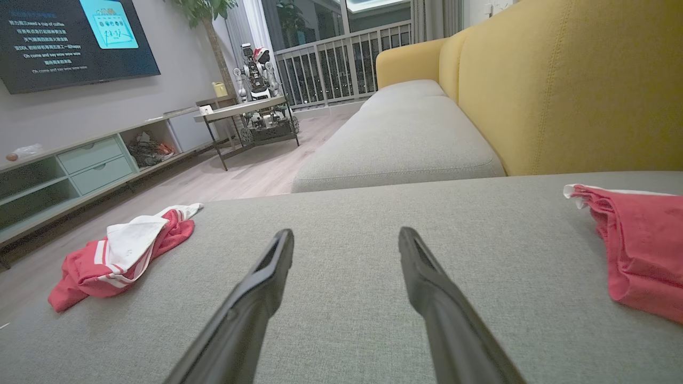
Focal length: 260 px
- At what distance from the camera does the surface at (382, 326) appear?
A: 44 centimeters
B: 22 centimeters
- B
- Looking at this photo, what's the depth of the surface at (100, 116)?
A: 101 centimeters
B: 211 centimeters
- B
- Is the surface at (340, 232) nearer the camera than the surface at (53, 194), or is it the reverse?
A: the surface at (340, 232)
B: the surface at (53, 194)
- A
- What depth would a depth sensor at the camera report for the surface at (184, 74)?
A: 501 centimeters
B: 290 centimeters
C: 167 centimeters
D: 868 centimeters
- B
- What is the direct line distance between the surface at (100, 116) and the surface at (141, 90)?
A: 50 centimeters
B: 28 centimeters
C: 90 centimeters
- A
- Estimate how far from the lens the surface at (316, 103) is.
A: 660 centimeters
B: 408 centimeters
- B
- the depth at the surface at (141, 90)?
A: 436 centimeters
B: 244 centimeters
- B
